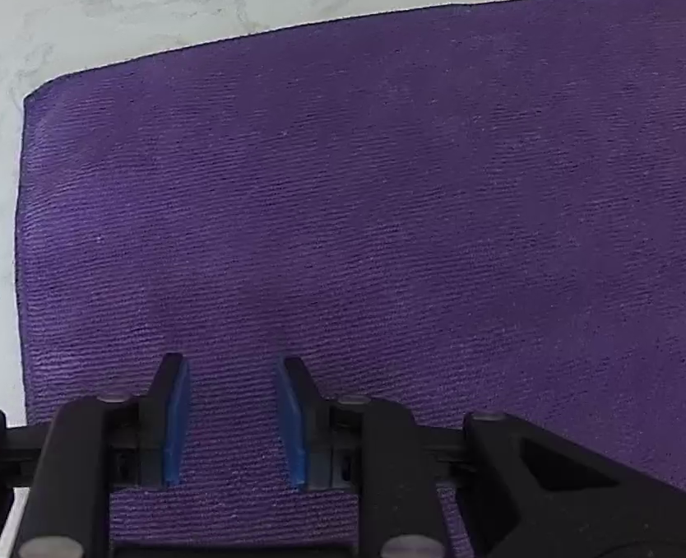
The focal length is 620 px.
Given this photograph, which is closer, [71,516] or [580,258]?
[71,516]

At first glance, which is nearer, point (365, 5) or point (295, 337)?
point (295, 337)

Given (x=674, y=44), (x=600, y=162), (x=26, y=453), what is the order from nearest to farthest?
1. (x=26, y=453)
2. (x=600, y=162)
3. (x=674, y=44)

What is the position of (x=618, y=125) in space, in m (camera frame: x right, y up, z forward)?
(0.104, 0.053, 0.206)

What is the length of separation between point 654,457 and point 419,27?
0.174 meters

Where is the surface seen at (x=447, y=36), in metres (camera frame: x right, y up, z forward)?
(0.043, 0.091, 0.222)

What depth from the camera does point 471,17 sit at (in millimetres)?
226

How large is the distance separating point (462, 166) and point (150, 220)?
105 millimetres

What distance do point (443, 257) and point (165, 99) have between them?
0.376 feet

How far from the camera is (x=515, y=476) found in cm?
8.1

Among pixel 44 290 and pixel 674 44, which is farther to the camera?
pixel 674 44

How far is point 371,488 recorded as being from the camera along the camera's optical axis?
79 millimetres

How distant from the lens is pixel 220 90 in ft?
0.696

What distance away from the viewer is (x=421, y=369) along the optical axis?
17.5 centimetres

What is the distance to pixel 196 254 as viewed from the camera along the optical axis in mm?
188

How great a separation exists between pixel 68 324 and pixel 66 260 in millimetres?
23

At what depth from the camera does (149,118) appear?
0.208m

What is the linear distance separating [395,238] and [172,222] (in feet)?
0.234

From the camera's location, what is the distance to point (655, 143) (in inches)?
8.02

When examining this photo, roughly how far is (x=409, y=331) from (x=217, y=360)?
5.6cm

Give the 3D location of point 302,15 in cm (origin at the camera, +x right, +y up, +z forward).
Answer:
(-1.4, 10.4, 22.8)

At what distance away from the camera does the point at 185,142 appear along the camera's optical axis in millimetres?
204

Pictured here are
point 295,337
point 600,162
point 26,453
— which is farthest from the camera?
point 600,162
